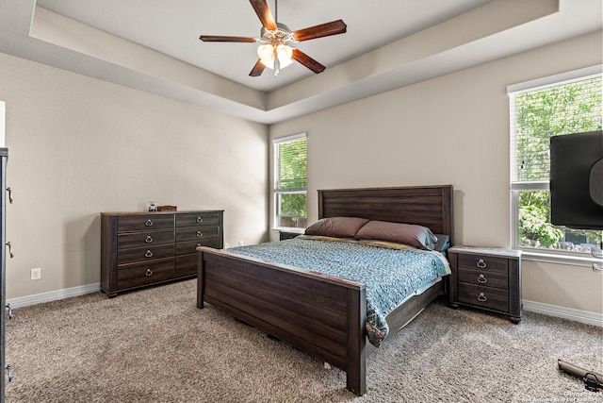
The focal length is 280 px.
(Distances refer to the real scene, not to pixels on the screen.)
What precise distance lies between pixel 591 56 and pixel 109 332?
15.8ft

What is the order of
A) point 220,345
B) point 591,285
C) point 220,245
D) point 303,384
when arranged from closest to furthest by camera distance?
point 303,384, point 220,345, point 591,285, point 220,245

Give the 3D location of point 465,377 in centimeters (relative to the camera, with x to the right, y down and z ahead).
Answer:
(101, 108, 172)

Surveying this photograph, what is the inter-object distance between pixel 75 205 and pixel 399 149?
3999 mm

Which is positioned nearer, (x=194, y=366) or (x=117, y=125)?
(x=194, y=366)

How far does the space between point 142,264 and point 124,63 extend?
228 cm

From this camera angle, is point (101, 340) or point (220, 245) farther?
point (220, 245)

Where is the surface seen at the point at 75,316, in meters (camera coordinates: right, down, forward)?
(-2.11, 1.08, 2.62)

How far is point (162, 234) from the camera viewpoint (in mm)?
3520

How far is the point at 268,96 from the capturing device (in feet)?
15.0

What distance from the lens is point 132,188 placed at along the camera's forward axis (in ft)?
12.1

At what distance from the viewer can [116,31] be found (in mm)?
2902

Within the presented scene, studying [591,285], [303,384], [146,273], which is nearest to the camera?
[303,384]

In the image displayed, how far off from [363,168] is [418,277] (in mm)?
2123

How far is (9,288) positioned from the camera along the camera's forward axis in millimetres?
2816

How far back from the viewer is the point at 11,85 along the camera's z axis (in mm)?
2838

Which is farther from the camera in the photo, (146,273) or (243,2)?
(146,273)

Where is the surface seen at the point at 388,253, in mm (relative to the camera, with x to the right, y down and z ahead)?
(840, 499, 2697)

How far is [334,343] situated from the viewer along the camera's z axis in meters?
1.70

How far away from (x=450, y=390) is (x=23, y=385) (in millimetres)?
2499

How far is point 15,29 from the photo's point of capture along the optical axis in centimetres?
243

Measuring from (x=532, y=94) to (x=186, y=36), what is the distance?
364 cm

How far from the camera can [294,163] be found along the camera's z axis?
506cm
